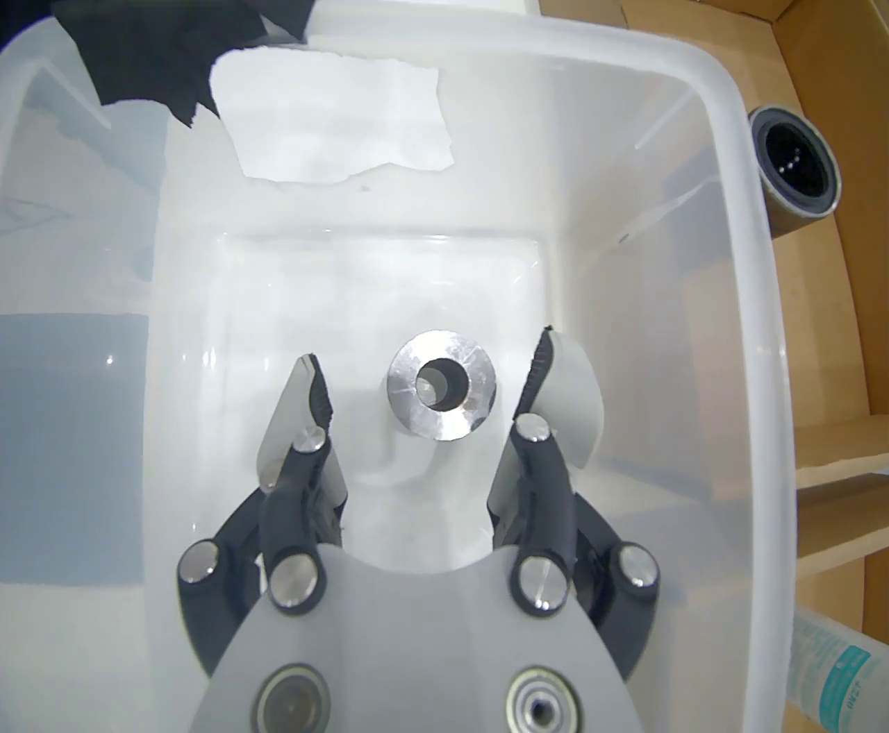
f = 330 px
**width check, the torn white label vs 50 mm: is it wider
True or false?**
True

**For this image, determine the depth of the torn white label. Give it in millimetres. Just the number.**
103

